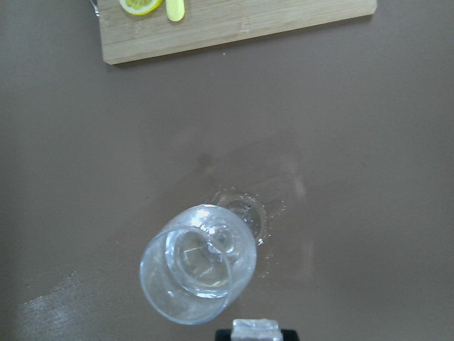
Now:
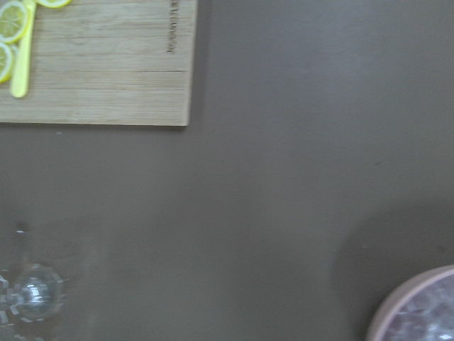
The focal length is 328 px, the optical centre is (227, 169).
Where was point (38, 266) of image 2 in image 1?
[234, 196]
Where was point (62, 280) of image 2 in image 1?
[263, 206]
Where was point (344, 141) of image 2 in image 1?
out of view
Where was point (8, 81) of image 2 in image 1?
[159, 7]
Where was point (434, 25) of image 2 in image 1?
out of view
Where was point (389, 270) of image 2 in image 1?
out of view
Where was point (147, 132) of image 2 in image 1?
[327, 29]
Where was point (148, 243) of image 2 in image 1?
[354, 146]
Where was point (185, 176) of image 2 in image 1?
[383, 66]
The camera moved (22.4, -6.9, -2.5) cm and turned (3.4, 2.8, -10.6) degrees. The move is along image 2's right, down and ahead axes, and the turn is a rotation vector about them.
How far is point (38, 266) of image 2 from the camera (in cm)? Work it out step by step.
In image 1: (234, 196)
Lens distortion: small
With the camera's turn undone = (234, 196) rotated by (-3.4, -2.8, 10.6) degrees = (211, 215)
Disparity in x = 211 − 38 = 173 px
Pixels from centre = 211 − 227 = -16 px
Depth = (focal length × move right − pixels from centre × move ahead) ÷ disparity = (328 × 22.4 − (-16) × (-2.5)) ÷ 173 = (7347.2 − 40) ÷ 173 = 7307.2 ÷ 173 = 42.2 cm
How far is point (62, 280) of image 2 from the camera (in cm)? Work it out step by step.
In image 1: (263, 206)
Lens distortion: small
With the camera's turn undone = (263, 206) rotated by (-3.4, -2.8, 10.6) degrees = (238, 230)
Disparity in x = 238 − 62 = 176 px
Pixels from centre = 238 − 227 = 11 px
Depth = (focal length × move right − pixels from centre × move ahead) ÷ disparity = (328 × 22.4 − 11 × (-2.5)) ÷ 176 = (7347.2 − (-27.5)) ÷ 176 = 7374.7 ÷ 176 = 41.9 cm
